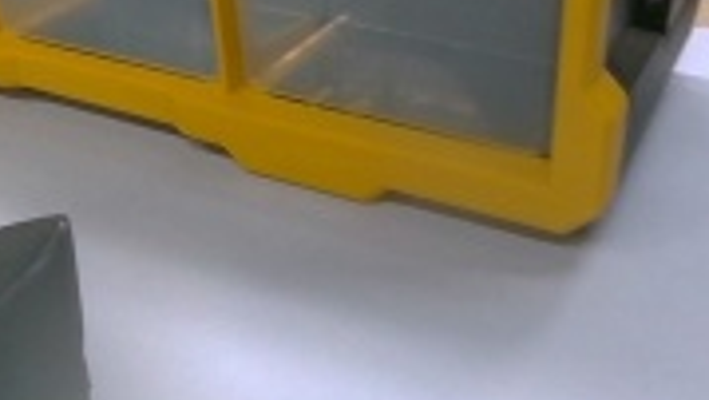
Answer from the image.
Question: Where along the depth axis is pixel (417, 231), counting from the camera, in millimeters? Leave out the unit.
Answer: 275

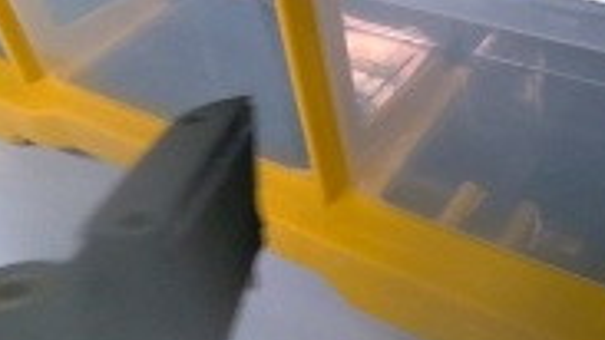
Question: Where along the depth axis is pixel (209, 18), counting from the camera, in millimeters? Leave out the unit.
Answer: 172

